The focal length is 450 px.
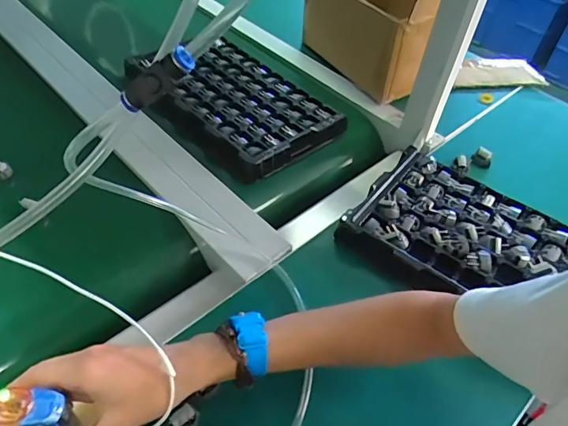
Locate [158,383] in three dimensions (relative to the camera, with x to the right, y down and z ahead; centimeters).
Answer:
(-10.1, 13.7, 36.5)

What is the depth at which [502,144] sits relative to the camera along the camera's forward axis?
2.926 feet

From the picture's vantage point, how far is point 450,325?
397 millimetres

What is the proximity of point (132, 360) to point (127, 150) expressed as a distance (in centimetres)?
37.5

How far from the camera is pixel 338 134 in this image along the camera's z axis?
2.426 ft

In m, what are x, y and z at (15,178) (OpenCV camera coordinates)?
(-0.390, -0.050, 0.660)

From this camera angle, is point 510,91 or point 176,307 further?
point 510,91

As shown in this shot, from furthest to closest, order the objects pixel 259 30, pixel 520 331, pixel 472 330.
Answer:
pixel 259 30 → pixel 472 330 → pixel 520 331

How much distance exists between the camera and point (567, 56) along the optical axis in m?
1.723

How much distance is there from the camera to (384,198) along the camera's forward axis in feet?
1.960

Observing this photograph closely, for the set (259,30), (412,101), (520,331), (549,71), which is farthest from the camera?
(549,71)

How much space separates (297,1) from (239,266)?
56.8cm

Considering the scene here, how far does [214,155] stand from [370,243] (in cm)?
26.1

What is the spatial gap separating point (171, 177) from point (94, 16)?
1.393 meters

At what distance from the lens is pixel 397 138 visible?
767mm

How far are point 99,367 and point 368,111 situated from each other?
588mm

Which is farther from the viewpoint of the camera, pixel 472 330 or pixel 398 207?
pixel 398 207

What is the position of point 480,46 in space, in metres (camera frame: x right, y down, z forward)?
(0.959, -0.809, 2.212)

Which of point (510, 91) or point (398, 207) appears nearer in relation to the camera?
point (398, 207)

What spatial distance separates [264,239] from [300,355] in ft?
0.650

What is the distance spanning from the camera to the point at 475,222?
23.13 inches

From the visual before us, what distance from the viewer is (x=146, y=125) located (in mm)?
706

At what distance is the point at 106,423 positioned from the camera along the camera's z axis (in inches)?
14.10
